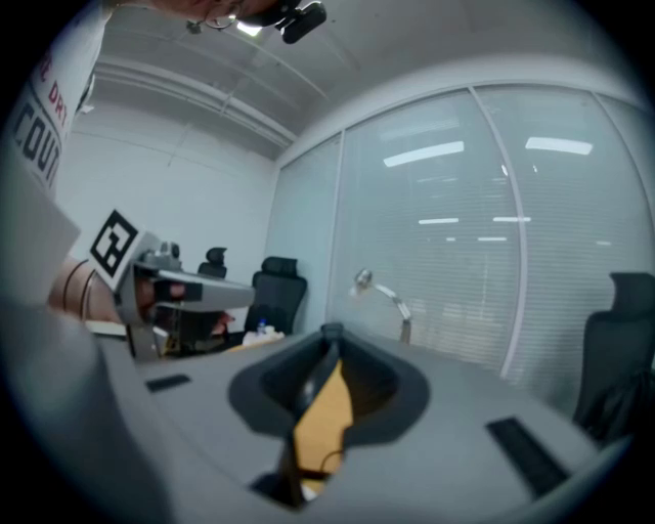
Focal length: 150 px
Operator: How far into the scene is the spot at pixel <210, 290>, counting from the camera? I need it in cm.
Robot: Approximately 12.1 centimeters.
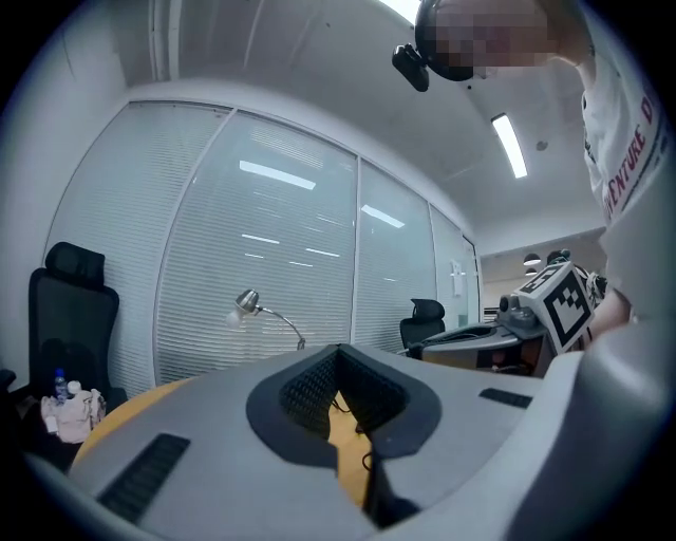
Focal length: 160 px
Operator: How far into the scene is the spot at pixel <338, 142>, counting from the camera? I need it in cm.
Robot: Approximately 116.0 centimeters.
